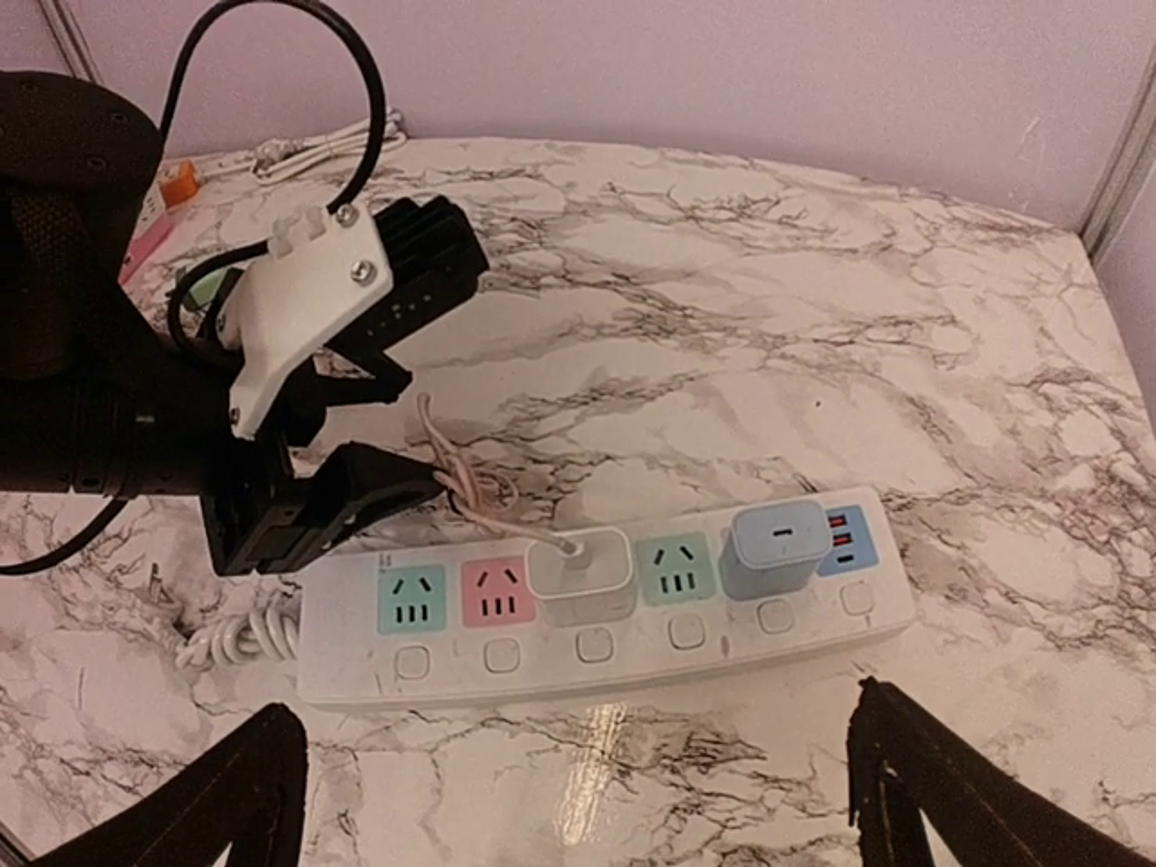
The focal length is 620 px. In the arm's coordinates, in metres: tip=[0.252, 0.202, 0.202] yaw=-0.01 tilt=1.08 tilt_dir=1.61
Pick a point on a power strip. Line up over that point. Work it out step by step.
Power strip: at (419, 627)
Where the gripper would land: (607, 790)
Offset right in the image ≈ -0.084 m
Offset up in the image ≈ 0.074 m
Image right, in the arm's axes = (cos(yaw), sin(yaw)) = (cos(-0.01), sin(-0.01)) = (1.000, -0.010)
Image up, in the arm's axes = (-sin(yaw), cos(yaw)) = (0.010, 1.000)
Move = offset right × image right + offset up × image up = -0.084 × (1.000, -0.010) + 0.074 × (0.010, 1.000) = (-0.083, 0.075) m
New position = tip + move = (0.252, 0.202) + (-0.083, 0.075) = (0.169, 0.277) m
Length of the move = √((-0.083)² + 0.075²) = 0.112 m
Lined up before moving (within 0.02 m)? 0.112 ≥ 0.02, so no
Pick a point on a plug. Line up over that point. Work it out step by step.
Plug: at (777, 542)
Where the gripper would land: (607, 790)
Offset right in the image ≈ 0.075 m
Offset up in the image ≈ 0.090 m
Image right, in the arm's axes = (cos(yaw), sin(yaw)) = (cos(-0.01), sin(-0.01)) = (1.000, -0.010)
Image up, in the arm's axes = (-sin(yaw), cos(yaw)) = (0.010, 1.000)
Move = offset right × image right + offset up × image up = 0.075 × (1.000, -0.010) + 0.090 × (0.010, 1.000) = (0.076, 0.089) m
New position = tip + move = (0.252, 0.202) + (0.076, 0.089) = (0.328, 0.291) m
Length of the move = √(0.076² + 0.089²) = 0.117 m
Lined up before moving (within 0.02 m)? 0.117 ≥ 0.02, so no
